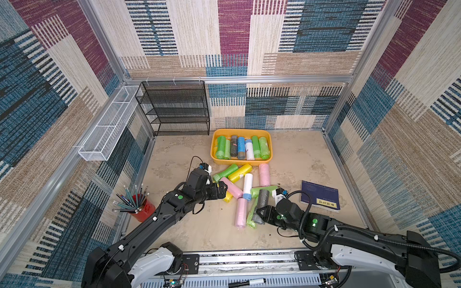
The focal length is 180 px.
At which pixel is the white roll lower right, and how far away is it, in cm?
(248, 146), 109.1 cm
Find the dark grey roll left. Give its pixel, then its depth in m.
(234, 139), 1.131 m
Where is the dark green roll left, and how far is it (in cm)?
(221, 143), 107.5 cm
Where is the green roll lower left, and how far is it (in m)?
(228, 147), 1.087 m
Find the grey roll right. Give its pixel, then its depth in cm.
(263, 199), 81.3 cm
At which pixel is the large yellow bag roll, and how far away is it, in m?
(215, 147), 1.093 m
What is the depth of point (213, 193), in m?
0.707
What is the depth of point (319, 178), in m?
1.003
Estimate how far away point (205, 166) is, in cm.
72.6
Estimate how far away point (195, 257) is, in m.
0.762
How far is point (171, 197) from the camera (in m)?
0.558
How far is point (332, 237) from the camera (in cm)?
53.4
